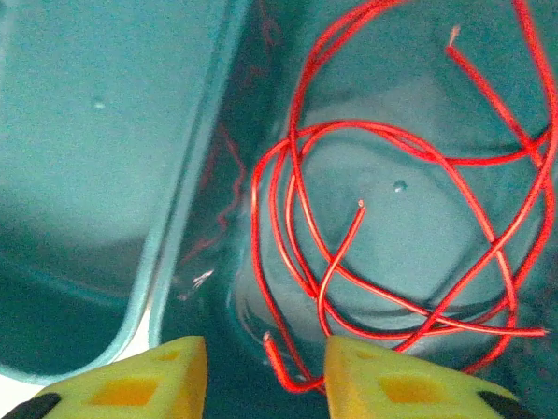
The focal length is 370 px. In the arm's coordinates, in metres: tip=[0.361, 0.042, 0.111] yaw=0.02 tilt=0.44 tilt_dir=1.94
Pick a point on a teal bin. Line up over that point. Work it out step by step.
Teal bin: at (223, 262)
Where the gripper would land: (293, 281)
Offset right in the picture: about -0.035 m
Offset up in the picture: about 0.009 m
Picture right, in the arm's axes = (cos(yaw), sin(yaw)) = (cos(0.02), sin(0.02)) = (1.000, 0.020)
Picture up, in the arm's axes = (-sin(yaw), cos(yaw)) = (-0.020, 1.000)
Move = offset right * picture right + offset up * picture up = -0.035 * (1.000, 0.020) + 0.009 * (-0.020, 1.000) = (-0.035, 0.008) m
New position = tip + move = (0.361, 0.042) + (-0.035, 0.008) = (0.326, 0.050) m
Distance to move = sqrt((-0.035)^2 + 0.008^2) = 0.036 m
Already lined up (within 0.02 m)? 0.036 >= 0.02, so no
